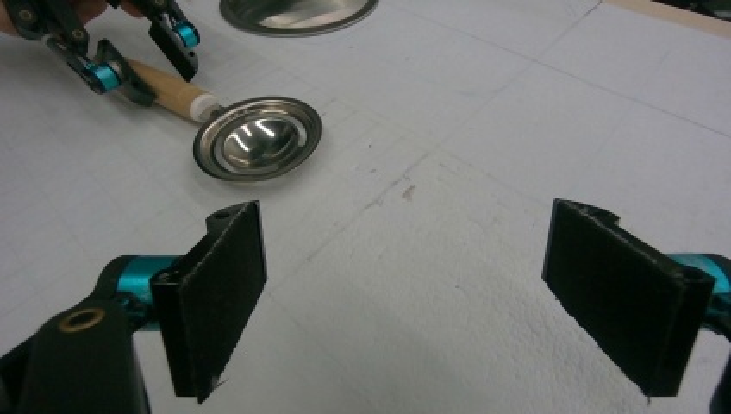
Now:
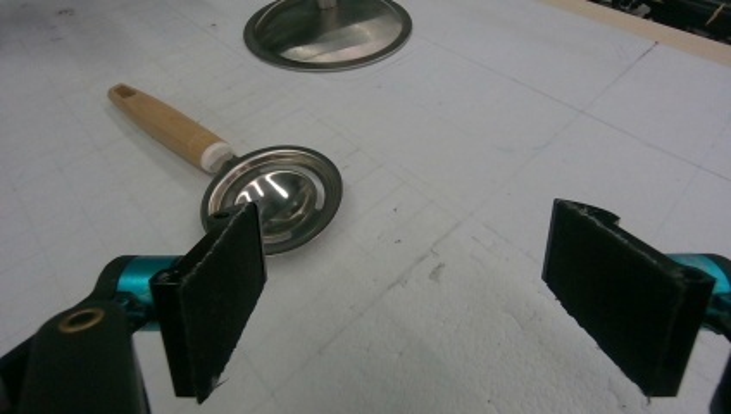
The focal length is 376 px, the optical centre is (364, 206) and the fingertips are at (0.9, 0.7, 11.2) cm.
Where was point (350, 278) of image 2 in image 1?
[333, 201]
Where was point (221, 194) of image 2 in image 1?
[211, 136]
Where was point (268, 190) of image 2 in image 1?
[255, 132]
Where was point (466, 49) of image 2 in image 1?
[429, 12]
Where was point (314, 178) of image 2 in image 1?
[297, 123]
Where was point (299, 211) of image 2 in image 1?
[284, 147]
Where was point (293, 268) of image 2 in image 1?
[281, 197]
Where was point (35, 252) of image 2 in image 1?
[38, 199]
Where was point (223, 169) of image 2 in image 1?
[211, 118]
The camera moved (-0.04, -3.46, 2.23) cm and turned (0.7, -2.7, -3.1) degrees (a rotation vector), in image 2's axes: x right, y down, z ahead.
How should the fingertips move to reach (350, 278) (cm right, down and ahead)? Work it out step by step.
Same point in image 1: (333, 201)
Lens distortion: small
Corrected for the turn = (333, 201) rotated by (-0.7, 2.7, 3.1) degrees = (351, 204)
Shift in y = 204 - 278 = -74 px
Pixels from centre = 204 - 206 = -2 px
Depth = (focal length * move down - pixels from centre * move ahead) / shift = (376 * (-3.46) - (-2) * 2.23) / (-74) = (-1300.96 - (-4.46)) / (-74) = -1296.5 / (-74) = 17.5 cm
Right of the camera = (x - centre x) * depth / focal length = (350 - 364) * 17.5 / 376 = -0.7 cm
Down from the camera = (y - centre y) * depth / focal length = (278 - 206) * 17.5 / 376 = 3.4 cm
Offset = (right, down, depth) - fingertips = (-0.7, 3.4, 17.5) - (0.9, 0.7, 11.2) = (-1.6, 2.7, 6.3) cm
If I closed now, would that point be between the fingertips? no
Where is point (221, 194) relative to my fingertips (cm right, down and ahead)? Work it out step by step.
Same point in image 1: (211, 136)
Lens distortion: small
Corrected for the turn = (211, 136) rotated by (-0.7, 2.7, 3.1) degrees = (235, 134)
Shift in y = 134 - 194 = -60 px
Pixels from centre = 134 - 206 = -72 px
Depth = (focal length * move down - pixels from centre * move ahead) / shift = (376 * (-3.46) - (-72) * 2.23) / (-60) = (-1300.96 - (-160.56)) / (-60) = -1140.4 / (-60) = 19.0 cm
Right of the camera = (x - centre x) * depth / focal length = (221 - 364) * 19.0 / 376 = -7.2 cm
Down from the camera = (y - centre y) * depth / focal length = (194 - 206) * 19.0 / 376 = -0.6 cm
Offset = (right, down, depth) - fingertips = (-7.2, -0.6, 19.0) - (0.9, 0.7, 11.2) = (-8.1, -1.3, 7.8) cm
If I closed now, would that point be between the fingertips? no
